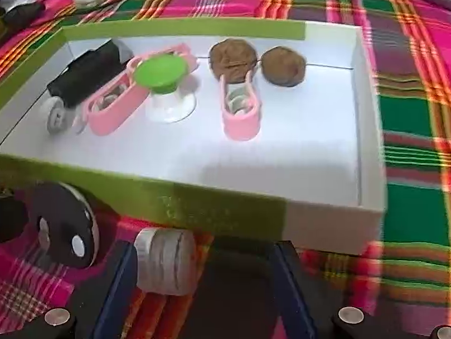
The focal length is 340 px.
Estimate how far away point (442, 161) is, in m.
0.16
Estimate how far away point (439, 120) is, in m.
0.18
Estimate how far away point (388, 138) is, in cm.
17.7
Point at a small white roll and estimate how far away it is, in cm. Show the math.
Location: (166, 261)
Edges: (166, 228), (166, 295)
Apparent size = 295 − 228 = 67 px
Physical size ≈ 2.6 cm
Distance from the camera = focal length × physical size / apparent size = 340 × 2.6 / 67 = 13.2 cm
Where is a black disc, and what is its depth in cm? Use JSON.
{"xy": [66, 225], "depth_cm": 14.5}
